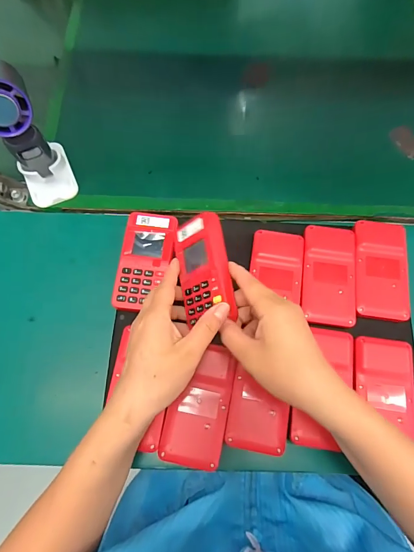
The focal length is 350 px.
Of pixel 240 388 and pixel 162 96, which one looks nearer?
pixel 240 388

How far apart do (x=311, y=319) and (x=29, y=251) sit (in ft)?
1.284

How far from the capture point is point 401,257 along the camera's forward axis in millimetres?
415

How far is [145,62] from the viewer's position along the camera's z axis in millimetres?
818

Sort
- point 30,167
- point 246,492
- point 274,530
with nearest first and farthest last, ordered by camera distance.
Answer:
1. point 274,530
2. point 246,492
3. point 30,167

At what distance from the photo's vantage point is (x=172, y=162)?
90.4cm

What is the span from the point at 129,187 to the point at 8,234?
0.455 m

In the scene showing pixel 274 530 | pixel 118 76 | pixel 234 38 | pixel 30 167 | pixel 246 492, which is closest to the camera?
pixel 274 530

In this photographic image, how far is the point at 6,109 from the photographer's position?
0.329 meters

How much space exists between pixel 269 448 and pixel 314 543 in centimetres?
9.1

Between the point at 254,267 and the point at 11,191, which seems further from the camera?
the point at 11,191

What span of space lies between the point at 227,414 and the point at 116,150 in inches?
28.13

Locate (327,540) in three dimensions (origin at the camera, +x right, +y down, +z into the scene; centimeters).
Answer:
(11.2, 24.6, 32.3)

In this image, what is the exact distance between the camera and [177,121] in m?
0.871

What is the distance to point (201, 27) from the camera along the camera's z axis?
0.721m

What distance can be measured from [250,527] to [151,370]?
19.8 centimetres

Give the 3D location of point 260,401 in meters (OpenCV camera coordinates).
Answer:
(0.056, 0.131, 0.362)

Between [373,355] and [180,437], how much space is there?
0.223 metres

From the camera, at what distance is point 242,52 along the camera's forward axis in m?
0.742

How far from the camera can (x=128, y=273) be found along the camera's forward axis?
407 mm

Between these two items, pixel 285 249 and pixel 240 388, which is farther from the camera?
pixel 285 249

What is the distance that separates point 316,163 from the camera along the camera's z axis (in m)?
0.592

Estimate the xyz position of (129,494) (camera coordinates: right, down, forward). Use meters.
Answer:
(-0.095, 0.266, 0.422)
